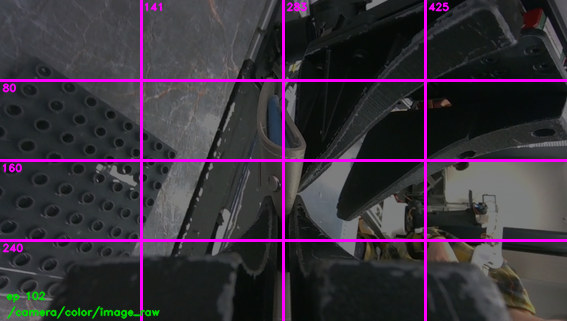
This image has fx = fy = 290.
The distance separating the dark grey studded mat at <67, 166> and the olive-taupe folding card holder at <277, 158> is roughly 7 inches.
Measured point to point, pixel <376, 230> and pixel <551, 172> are 152 inches apart.
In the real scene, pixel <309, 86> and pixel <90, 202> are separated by 7 inches, point to point.
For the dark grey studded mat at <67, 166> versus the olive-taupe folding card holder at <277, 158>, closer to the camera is the olive-taupe folding card holder.
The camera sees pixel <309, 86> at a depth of 7 inches.
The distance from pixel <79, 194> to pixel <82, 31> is 5 inches.
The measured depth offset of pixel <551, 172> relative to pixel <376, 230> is 100 inches.
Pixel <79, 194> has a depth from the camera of 8 inches.
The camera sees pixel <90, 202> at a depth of 8 inches.
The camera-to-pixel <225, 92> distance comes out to 15 inches.
